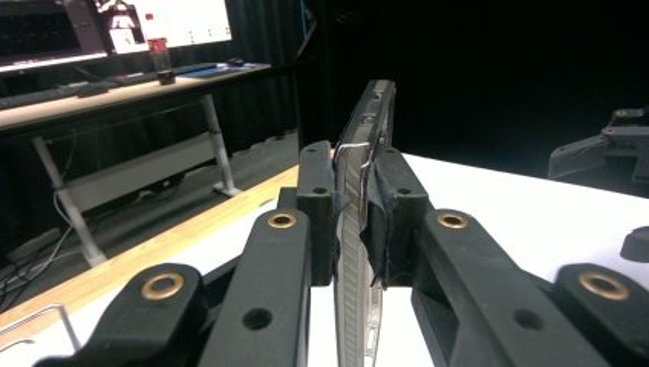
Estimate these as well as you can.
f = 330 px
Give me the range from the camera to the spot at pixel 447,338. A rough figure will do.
Somewhere near 70 millimetres.
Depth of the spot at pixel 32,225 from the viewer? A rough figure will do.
Somewhere near 1652 millimetres.
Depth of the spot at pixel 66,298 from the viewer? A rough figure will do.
Maybe 385 millimetres.
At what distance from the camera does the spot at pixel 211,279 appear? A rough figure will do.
It's roughly 71 millimetres from the lens.
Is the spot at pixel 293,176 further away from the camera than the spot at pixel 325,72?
no
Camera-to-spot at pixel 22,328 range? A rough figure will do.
Somewhere near 348 millimetres.
